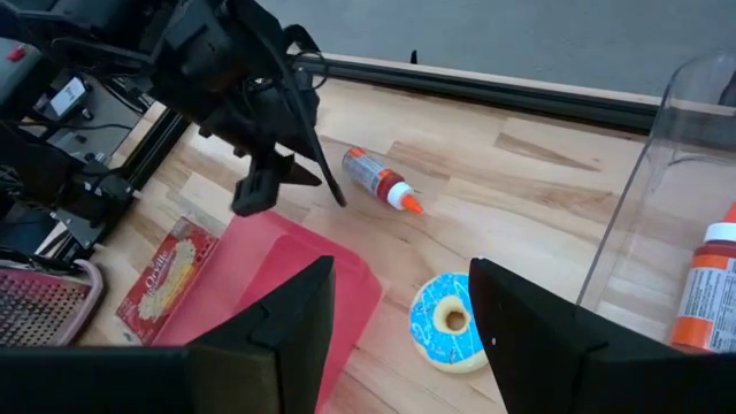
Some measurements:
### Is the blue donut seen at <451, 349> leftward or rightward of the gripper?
Right, that's it.

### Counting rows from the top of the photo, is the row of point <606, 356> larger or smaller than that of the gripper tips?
The row number is larger for point <606, 356>.

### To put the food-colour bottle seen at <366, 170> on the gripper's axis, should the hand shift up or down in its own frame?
The gripper should go down.

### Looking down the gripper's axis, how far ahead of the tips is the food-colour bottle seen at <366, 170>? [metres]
Approx. 0.316 m.

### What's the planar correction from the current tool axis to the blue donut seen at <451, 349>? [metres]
It's 0.055 m right and 0.155 m down.

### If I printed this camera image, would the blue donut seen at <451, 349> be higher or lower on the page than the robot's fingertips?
The blue donut seen at <451, 349> is lower in the camera image.

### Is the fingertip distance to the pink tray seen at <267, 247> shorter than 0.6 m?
yes

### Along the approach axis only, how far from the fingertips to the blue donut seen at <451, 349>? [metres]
0.148 m forward.

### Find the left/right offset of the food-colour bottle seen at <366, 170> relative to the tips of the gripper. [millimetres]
15 mm left.

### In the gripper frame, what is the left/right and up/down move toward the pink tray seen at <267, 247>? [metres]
Shift 0.139 m left and 0.151 m down.

